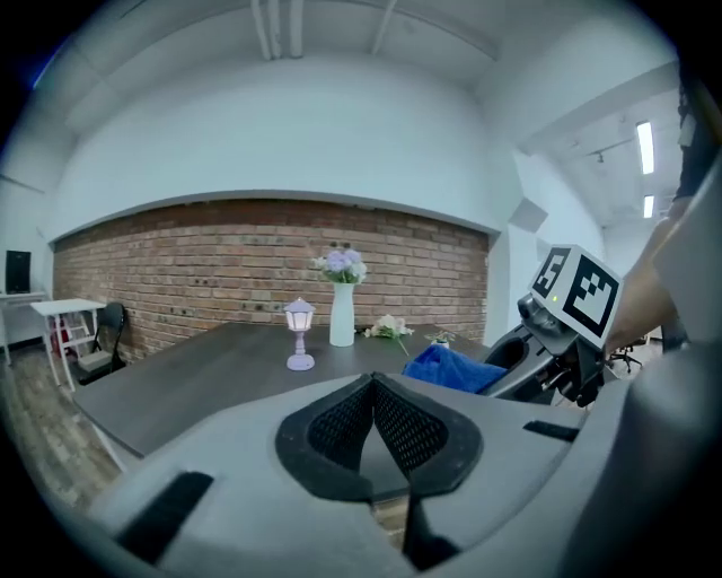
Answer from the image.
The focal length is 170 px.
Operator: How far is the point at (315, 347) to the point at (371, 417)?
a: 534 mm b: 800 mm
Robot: a
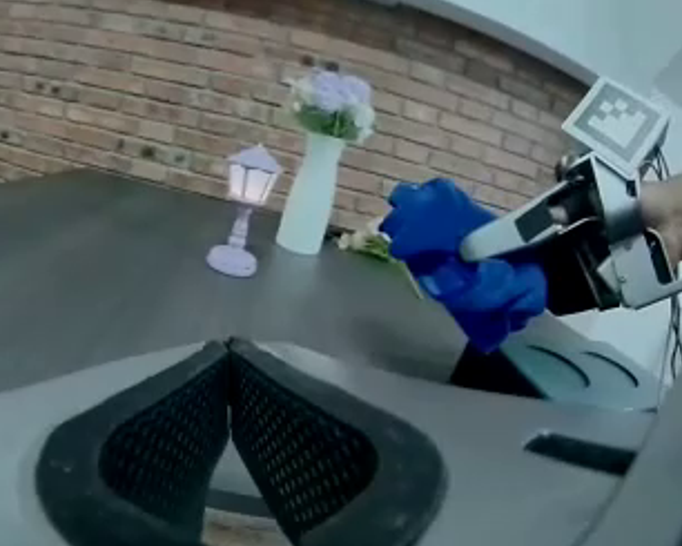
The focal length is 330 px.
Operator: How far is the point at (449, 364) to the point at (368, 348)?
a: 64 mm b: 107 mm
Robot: b
